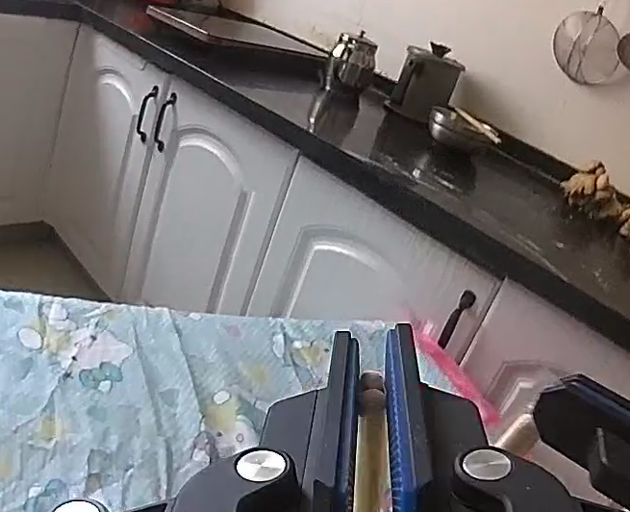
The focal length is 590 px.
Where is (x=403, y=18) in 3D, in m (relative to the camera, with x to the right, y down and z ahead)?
(0.217, -0.594, 1.396)

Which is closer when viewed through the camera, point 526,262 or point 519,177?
point 526,262

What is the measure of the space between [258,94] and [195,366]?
22.44 inches

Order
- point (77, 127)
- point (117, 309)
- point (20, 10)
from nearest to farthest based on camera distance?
point (117, 309)
point (20, 10)
point (77, 127)

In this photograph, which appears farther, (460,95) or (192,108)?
(460,95)

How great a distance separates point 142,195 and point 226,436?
85.4 centimetres

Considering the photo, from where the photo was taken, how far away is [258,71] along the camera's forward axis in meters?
1.181

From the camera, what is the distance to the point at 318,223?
94.2cm

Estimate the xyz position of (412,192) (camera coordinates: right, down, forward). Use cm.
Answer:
(13.2, -8.6, 80.1)

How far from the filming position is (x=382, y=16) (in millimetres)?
1431

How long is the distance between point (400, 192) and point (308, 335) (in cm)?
24.5

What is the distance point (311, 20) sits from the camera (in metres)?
1.579

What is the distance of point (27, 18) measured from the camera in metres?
1.238

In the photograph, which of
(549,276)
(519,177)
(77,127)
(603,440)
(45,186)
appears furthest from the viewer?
(45,186)

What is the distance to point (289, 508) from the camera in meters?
0.077

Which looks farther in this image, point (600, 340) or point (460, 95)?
point (460, 95)

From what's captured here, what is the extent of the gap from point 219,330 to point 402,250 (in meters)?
0.309

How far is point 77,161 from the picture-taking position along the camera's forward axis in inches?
56.47

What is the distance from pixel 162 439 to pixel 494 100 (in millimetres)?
1082

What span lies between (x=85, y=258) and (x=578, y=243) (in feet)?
3.960

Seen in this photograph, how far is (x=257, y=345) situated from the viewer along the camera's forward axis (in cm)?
66.6

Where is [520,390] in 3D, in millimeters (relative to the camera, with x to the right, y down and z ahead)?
(274, 184, 754)

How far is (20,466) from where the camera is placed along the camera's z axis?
1.345 ft
